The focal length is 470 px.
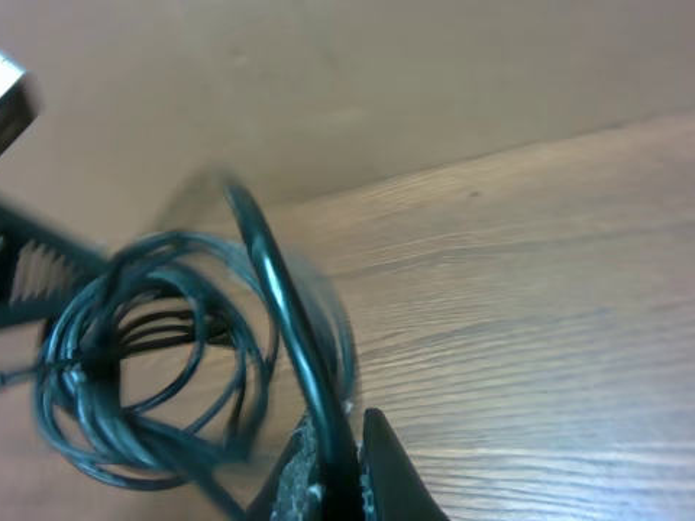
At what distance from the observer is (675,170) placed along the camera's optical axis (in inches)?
18.71

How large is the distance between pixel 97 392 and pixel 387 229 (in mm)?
423

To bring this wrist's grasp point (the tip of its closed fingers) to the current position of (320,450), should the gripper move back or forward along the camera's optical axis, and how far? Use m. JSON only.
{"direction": "back", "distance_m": 0.022}

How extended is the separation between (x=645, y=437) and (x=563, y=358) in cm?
8.3

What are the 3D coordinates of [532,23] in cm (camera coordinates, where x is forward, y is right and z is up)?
(48.0, 19.2, 24.7)

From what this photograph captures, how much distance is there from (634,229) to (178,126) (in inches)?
22.03

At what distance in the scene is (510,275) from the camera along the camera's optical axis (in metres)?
0.472

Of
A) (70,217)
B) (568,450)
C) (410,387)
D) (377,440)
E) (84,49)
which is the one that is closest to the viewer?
(377,440)

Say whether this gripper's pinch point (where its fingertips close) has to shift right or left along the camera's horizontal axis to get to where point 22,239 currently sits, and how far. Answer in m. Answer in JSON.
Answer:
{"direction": "left", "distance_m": 0.152}

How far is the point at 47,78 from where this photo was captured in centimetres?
60.6

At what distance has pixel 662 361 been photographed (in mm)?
363

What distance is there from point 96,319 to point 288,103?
0.427 m

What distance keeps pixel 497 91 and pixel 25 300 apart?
0.504m

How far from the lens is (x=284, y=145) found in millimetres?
634

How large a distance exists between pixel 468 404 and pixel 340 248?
0.879 feet

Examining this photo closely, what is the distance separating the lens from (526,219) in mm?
511

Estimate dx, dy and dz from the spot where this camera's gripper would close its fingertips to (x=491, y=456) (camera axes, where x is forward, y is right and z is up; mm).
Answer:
(274, 112, -121)

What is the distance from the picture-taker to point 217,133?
634 mm

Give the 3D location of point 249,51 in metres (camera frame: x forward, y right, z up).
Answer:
(0.542, -0.113, 0.242)

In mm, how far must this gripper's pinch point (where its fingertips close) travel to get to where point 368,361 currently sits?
384

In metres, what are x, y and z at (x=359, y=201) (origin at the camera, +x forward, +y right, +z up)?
(0.646, 0.017, 0.081)

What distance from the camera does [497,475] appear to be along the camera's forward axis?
1.175 ft

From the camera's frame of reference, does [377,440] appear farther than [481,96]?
No

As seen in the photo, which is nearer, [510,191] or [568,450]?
[568,450]

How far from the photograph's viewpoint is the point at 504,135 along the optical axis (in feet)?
1.903

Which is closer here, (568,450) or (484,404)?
(568,450)

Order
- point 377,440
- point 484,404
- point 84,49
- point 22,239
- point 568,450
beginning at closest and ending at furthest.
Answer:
point 377,440 → point 22,239 → point 568,450 → point 484,404 → point 84,49
